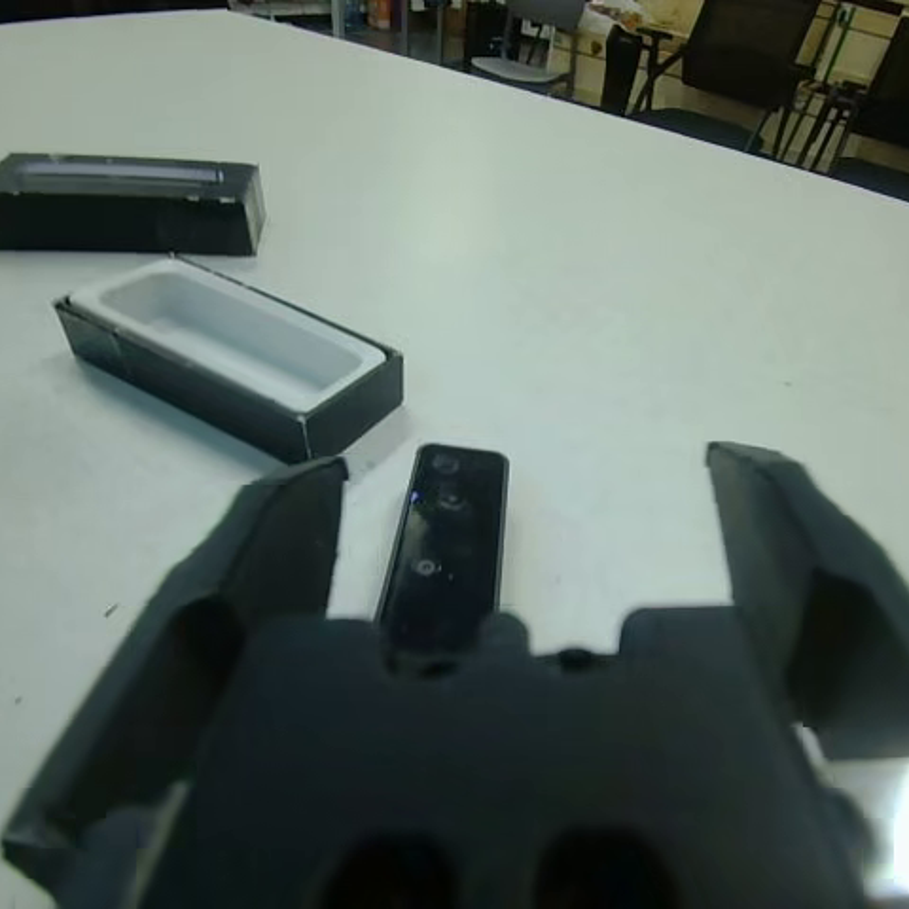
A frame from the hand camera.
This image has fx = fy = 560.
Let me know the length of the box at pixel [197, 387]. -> 4.2 inches
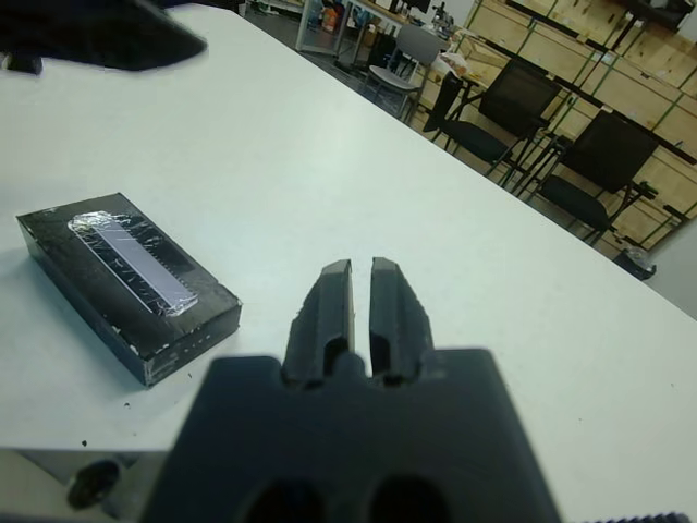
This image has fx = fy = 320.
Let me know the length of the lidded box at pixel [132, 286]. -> 4.7 inches
